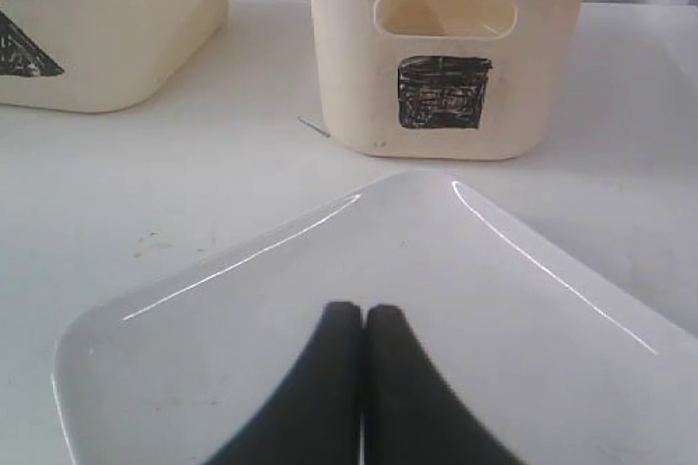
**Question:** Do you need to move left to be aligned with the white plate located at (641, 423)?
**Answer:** No.

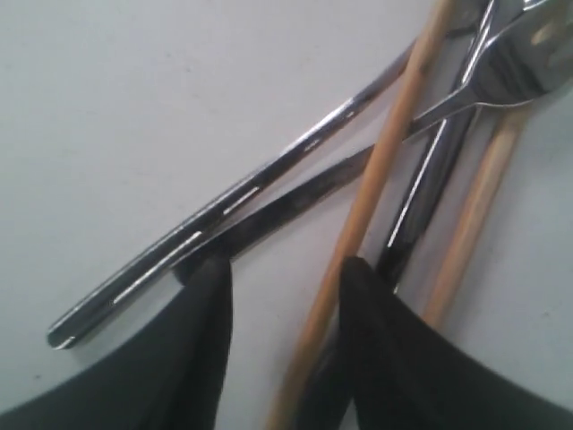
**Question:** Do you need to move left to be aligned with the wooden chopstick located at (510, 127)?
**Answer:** No.

